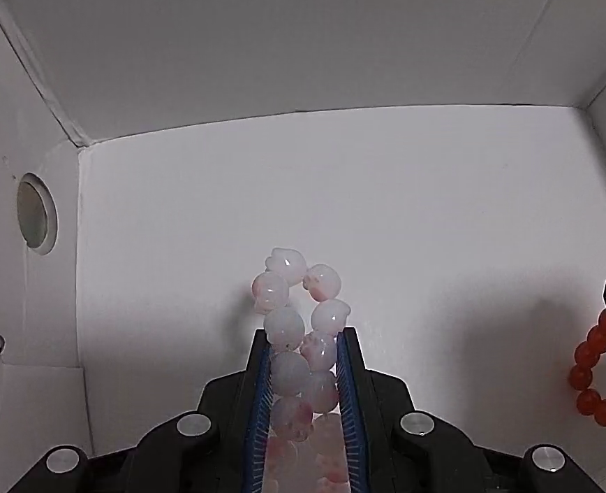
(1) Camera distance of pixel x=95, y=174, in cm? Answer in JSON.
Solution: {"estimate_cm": 19.5}
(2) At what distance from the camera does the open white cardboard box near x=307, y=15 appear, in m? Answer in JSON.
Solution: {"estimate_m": 0.155}
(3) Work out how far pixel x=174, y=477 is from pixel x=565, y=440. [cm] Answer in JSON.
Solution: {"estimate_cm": 19.5}
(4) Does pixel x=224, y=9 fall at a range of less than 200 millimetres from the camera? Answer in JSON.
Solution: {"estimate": true}
